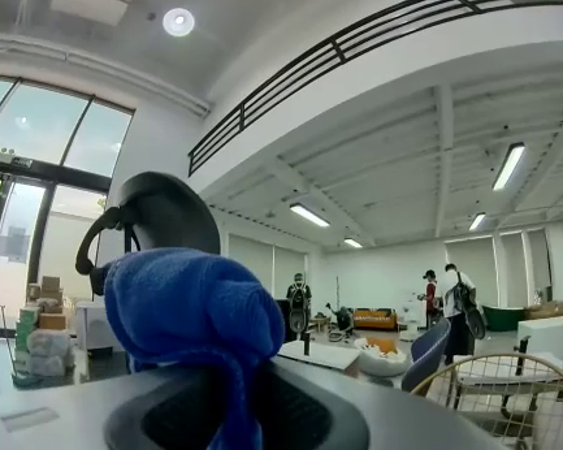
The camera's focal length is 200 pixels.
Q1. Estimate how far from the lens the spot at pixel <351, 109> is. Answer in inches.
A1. 60.9 in

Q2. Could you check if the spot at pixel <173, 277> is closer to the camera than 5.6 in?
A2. Yep

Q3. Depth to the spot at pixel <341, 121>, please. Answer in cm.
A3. 166.8 cm

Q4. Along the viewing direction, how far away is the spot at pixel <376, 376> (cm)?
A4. 216.2 cm

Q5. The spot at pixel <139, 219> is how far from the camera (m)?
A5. 0.263 m

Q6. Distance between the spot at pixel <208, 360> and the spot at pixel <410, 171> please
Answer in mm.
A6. 3357 mm

